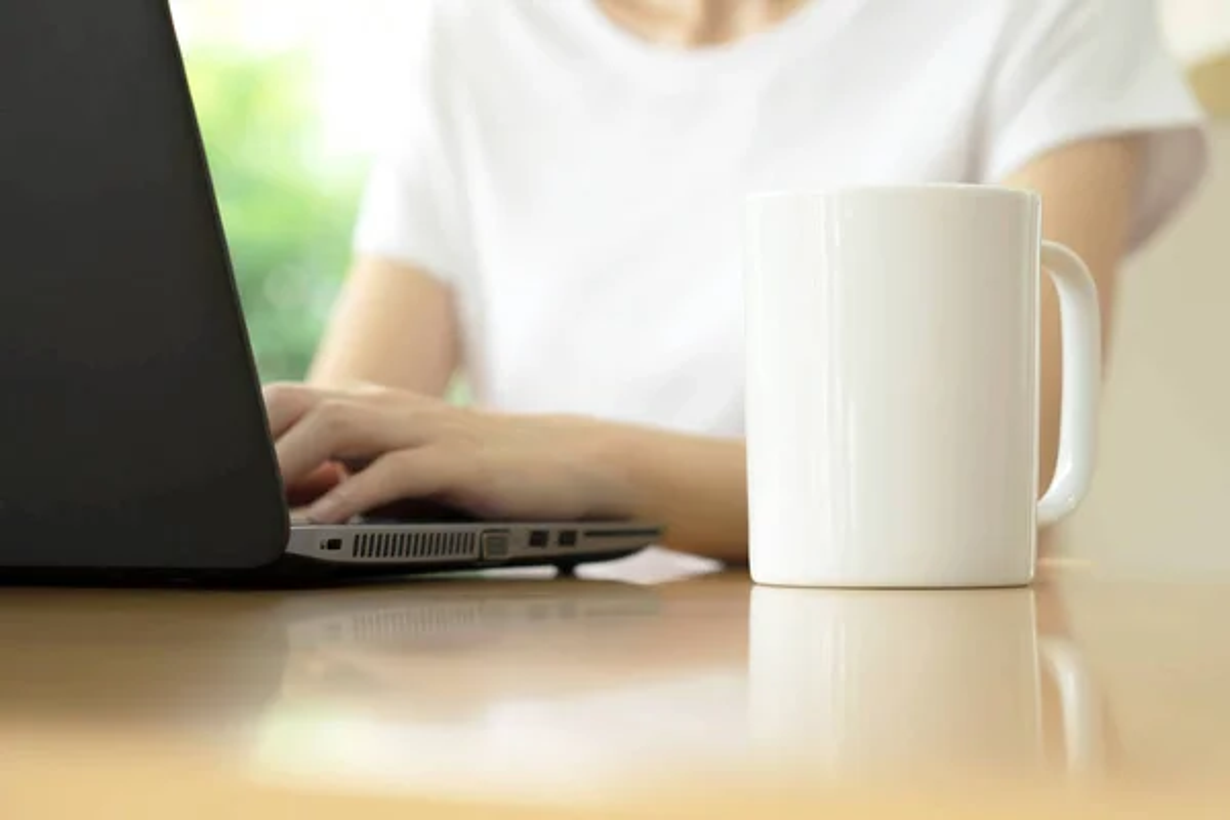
how far between the mug rim @ (x=894, y=191) and the mug handle @ (x=1075, y=382)
Report lengths in mm. Just the number.
=> 101
What distance separates the spot at pixel (x=175, y=222) from the spot at pixel (x=3, y=288) (mm)? Just the number.
=> 56
How far does the white ceramic mug @ (x=907, y=386) lie from the point of view of this shot (mm)? Just the number.
=> 721
Pick the farther one: the mug handle @ (x=1075, y=382) or the spot at pixel (x=175, y=222).
=> mug handle @ (x=1075, y=382)
